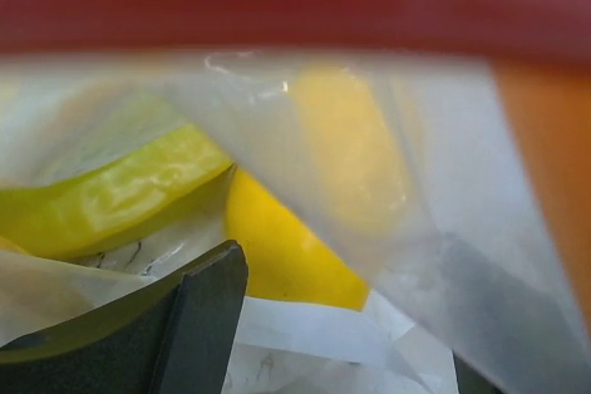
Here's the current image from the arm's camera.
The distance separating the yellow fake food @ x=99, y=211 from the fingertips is eight centimetres.
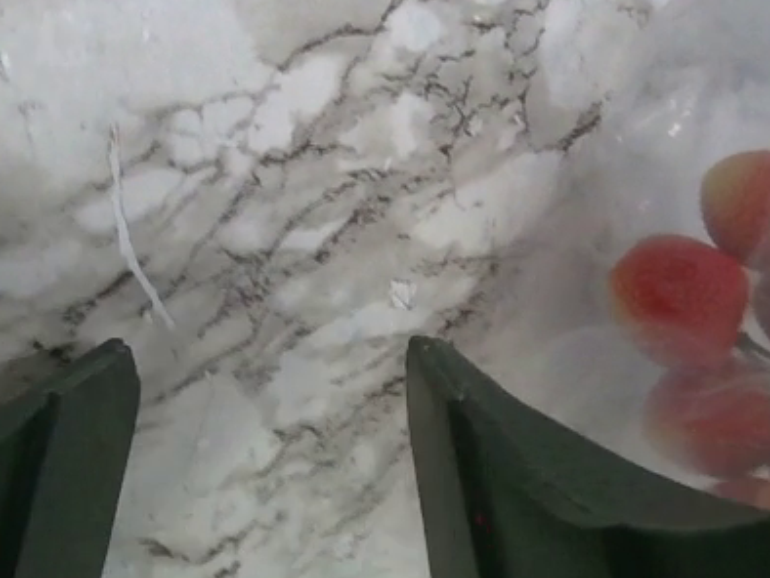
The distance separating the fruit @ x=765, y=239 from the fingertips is fourteen centimetres.
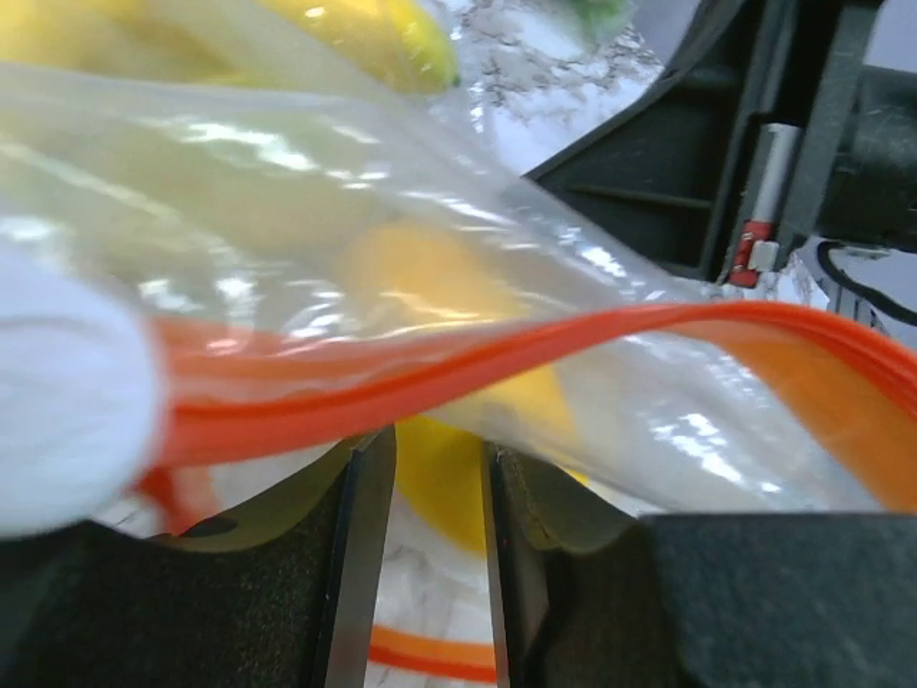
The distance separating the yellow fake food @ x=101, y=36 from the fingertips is seventeen centimetres.
